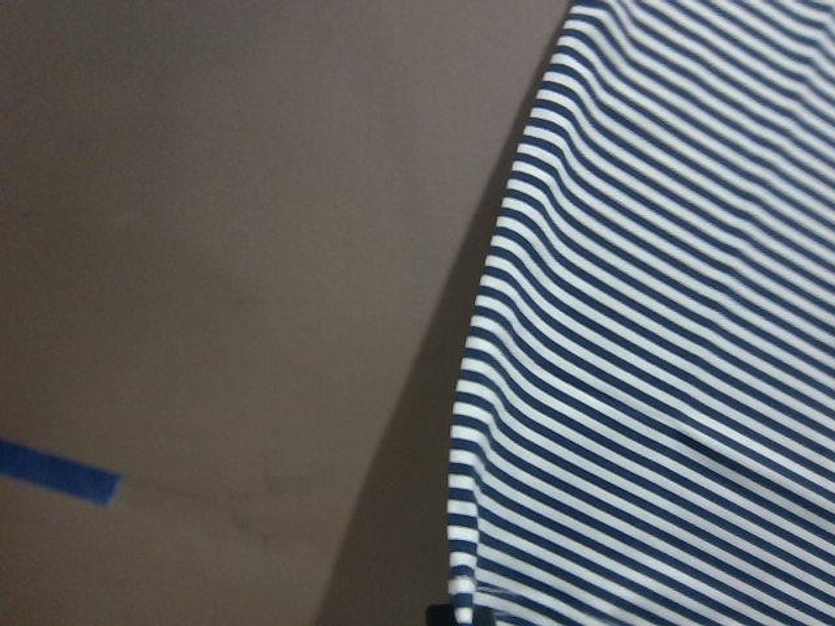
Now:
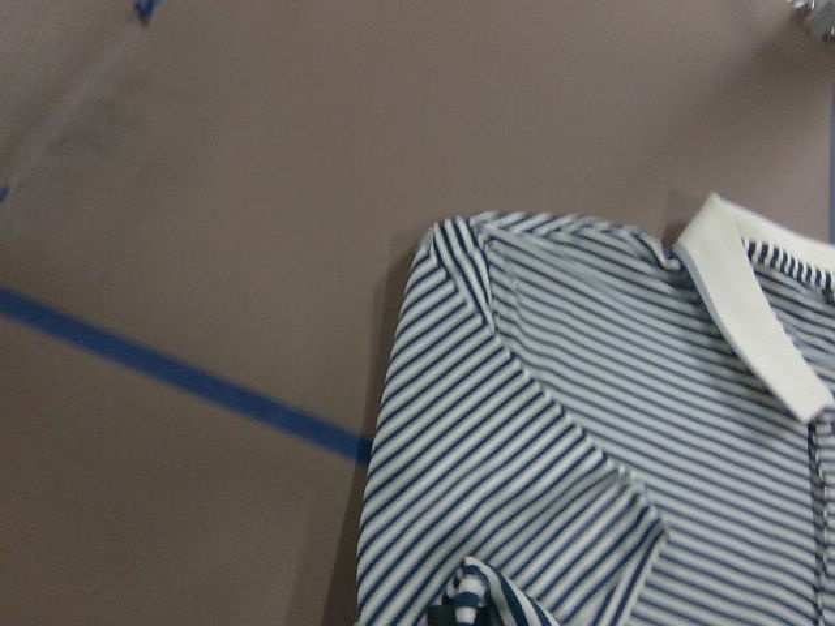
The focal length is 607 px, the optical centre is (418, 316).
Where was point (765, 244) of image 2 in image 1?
out of view
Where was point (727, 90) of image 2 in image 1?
out of view
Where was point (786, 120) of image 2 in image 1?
out of view
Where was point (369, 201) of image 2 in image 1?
out of view
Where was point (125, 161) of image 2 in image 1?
out of view
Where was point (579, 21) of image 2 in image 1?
out of view
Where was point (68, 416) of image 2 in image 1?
out of view
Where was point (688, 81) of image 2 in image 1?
out of view
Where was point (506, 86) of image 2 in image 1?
out of view
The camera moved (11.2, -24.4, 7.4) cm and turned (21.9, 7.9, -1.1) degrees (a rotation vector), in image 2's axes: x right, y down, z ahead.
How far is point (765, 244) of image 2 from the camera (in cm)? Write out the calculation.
In image 1: out of view, so can't triangulate
Depth ≈ 32.2 cm
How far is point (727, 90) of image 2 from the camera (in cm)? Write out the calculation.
In image 1: out of view, so can't triangulate
Depth ≈ 38.4 cm
